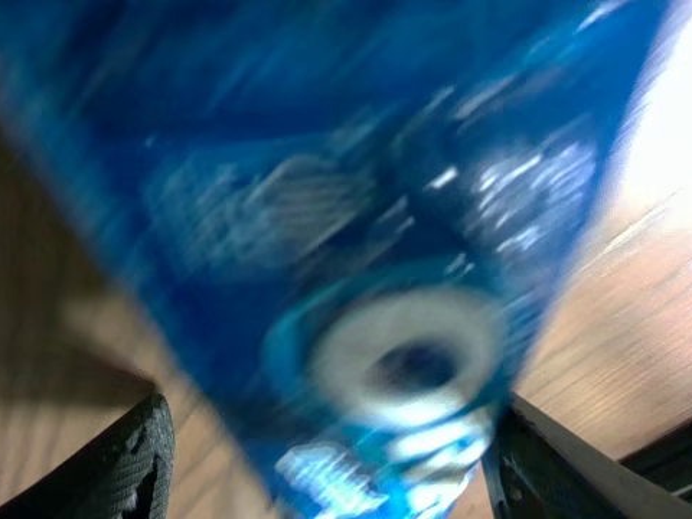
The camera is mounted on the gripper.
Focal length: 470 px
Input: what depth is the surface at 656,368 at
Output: approx. 15.5 cm
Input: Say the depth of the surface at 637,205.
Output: approx. 9.0 cm
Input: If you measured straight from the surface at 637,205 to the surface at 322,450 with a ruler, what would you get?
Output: approx. 7.3 cm
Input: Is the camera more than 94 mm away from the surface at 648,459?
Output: yep
